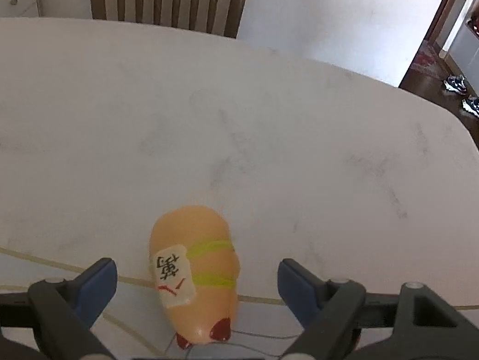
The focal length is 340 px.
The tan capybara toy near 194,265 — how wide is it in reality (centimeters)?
Best guess: 4.5 centimeters.
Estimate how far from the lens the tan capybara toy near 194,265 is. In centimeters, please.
The tan capybara toy near 194,265 sits about 16.7 centimeters away.
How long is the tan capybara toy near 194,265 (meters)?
It's 0.074 meters long.
